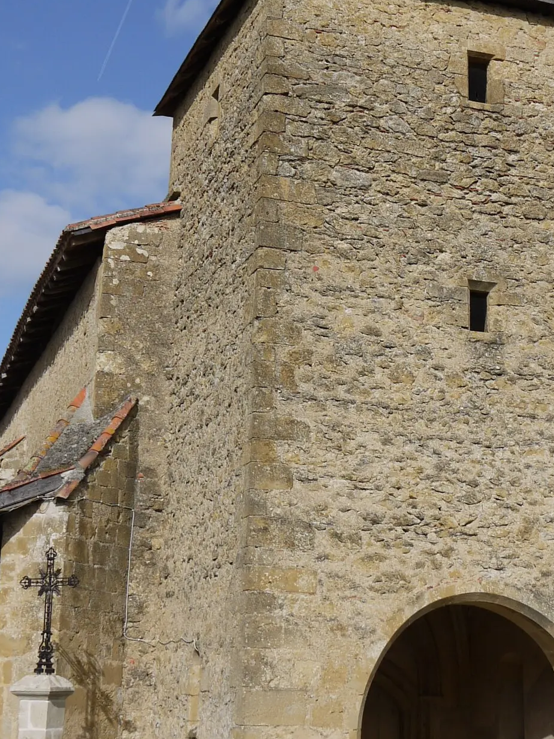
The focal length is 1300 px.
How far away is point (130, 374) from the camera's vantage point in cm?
1323

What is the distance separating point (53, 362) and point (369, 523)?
7153mm

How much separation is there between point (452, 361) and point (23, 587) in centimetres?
425

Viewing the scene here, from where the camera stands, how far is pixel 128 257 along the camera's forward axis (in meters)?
13.6

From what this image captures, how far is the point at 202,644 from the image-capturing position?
36.7ft

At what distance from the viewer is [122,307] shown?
1339 centimetres

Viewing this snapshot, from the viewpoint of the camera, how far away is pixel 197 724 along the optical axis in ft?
36.4

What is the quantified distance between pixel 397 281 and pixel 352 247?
1.65ft

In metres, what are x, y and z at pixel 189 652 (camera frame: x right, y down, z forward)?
(-0.73, 2.41, 11.44)

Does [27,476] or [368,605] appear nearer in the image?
[368,605]

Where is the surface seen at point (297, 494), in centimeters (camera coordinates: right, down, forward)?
(18, 100, 1051)

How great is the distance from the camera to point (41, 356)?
59.3 feet

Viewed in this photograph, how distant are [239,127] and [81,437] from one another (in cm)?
333

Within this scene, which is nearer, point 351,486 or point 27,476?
point 351,486

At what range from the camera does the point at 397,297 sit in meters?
11.2

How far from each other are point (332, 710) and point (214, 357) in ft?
10.8

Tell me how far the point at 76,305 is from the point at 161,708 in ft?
16.8

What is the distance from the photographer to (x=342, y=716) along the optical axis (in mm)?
10322

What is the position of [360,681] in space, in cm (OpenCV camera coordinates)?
(67, 245, 1042)

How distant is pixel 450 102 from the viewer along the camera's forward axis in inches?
467
